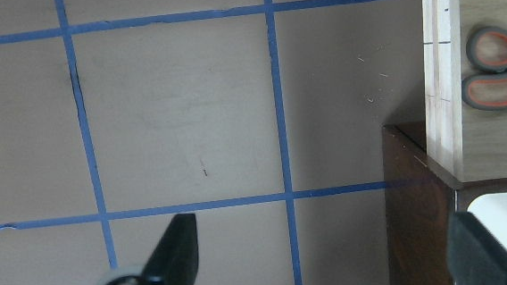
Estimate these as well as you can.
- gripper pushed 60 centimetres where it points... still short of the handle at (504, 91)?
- no
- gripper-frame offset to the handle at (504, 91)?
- Shift 194 millimetres to the right, 43 millimetres up and 238 millimetres forward.
